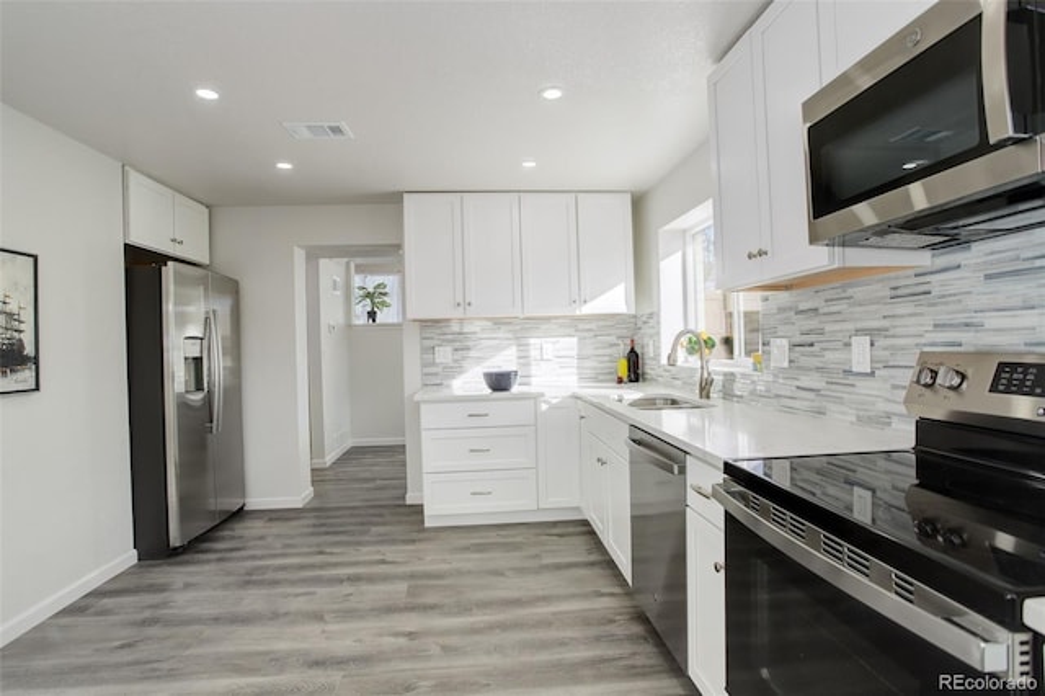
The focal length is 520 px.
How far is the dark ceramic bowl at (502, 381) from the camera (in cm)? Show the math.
Opposite edges: (482, 376), (518, 376)
Actual span ~ 25.3 cm
Apparent span = 518 - 482 = 36 px
Distance = focal length * actual span / apparent span = 520 * 25.3 / 36 = 365.4 cm
